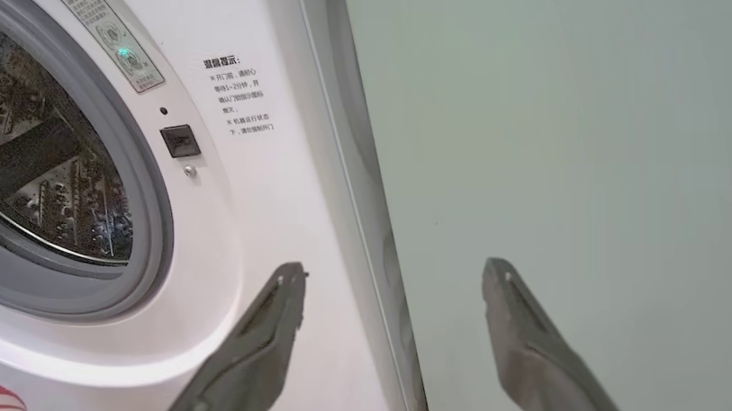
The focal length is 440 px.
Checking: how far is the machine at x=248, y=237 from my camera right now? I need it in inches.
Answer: 12.9
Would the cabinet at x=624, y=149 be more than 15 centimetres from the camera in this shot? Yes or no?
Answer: yes
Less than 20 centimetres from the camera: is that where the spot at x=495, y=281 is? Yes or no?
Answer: yes
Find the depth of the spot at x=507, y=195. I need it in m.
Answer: 0.281
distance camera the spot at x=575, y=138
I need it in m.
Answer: 0.254
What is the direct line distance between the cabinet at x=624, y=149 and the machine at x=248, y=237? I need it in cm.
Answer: 25.8
